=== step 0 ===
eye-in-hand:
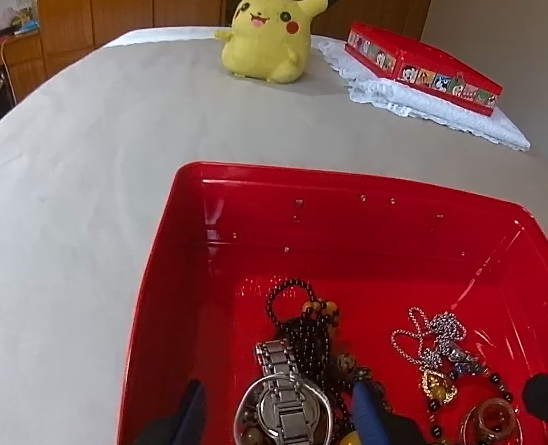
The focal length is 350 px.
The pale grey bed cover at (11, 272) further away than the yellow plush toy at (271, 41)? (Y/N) N
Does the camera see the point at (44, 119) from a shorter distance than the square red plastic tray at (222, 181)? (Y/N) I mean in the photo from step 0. N
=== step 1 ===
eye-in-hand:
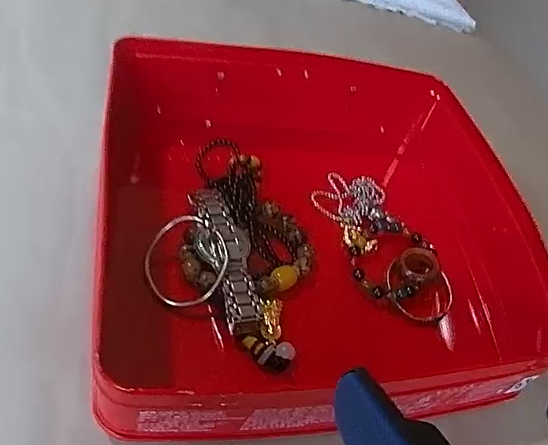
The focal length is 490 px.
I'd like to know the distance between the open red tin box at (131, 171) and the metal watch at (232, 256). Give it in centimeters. 9.5
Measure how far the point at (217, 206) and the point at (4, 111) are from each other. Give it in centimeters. 17.6
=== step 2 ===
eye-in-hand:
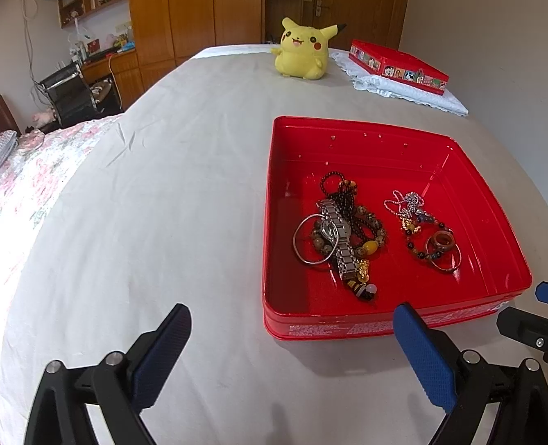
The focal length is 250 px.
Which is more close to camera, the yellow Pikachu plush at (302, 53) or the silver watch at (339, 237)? silver watch
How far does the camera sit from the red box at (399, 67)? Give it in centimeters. 50.2
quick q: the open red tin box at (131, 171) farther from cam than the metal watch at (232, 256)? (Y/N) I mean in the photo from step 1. Y
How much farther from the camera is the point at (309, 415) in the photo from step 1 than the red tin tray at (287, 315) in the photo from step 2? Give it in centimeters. 5.4
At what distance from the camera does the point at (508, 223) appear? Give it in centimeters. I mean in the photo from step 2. 17.7
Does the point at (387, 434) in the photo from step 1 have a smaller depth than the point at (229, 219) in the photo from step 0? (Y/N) Y
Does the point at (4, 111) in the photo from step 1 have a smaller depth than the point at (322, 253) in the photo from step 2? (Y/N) N
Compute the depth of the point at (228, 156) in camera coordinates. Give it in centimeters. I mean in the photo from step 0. 33.2
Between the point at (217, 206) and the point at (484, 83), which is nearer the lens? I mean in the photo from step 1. point at (217, 206)
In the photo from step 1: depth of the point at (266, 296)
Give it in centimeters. 26.3
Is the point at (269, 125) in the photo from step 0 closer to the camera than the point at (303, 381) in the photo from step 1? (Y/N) N
